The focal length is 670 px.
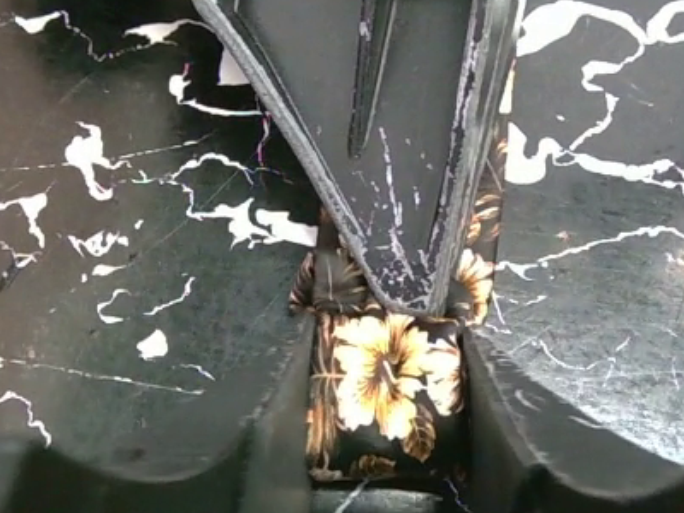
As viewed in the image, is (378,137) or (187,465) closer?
(187,465)

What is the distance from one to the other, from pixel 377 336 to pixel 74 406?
0.072 meters

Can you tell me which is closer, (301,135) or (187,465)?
(187,465)

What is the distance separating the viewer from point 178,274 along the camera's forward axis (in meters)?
0.163

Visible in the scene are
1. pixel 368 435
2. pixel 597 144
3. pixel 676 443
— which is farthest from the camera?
pixel 597 144

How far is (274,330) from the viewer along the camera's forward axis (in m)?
0.157

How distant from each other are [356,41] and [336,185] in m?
0.029

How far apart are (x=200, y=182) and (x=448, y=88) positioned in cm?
7.4

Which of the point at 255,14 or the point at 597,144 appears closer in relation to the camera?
the point at 255,14

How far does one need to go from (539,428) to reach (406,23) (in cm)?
8.2

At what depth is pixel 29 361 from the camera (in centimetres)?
15.6

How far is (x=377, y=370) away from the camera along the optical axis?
12.4cm

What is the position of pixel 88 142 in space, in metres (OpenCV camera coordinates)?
(-0.065, -0.029, 0.178)

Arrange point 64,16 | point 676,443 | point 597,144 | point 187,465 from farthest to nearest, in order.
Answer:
point 64,16 → point 597,144 → point 676,443 → point 187,465

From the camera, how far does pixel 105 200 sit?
171 mm

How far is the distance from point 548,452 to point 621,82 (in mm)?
140

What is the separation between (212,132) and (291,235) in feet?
0.121

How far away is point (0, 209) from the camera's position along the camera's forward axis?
17.1 centimetres

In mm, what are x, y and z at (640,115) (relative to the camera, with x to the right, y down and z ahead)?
(82, -39, 177)

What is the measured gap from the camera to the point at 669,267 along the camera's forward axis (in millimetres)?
159

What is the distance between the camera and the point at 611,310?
0.511 feet

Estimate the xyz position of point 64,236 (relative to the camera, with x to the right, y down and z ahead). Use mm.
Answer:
(-67, -5, 168)

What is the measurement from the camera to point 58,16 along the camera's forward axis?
0.195m
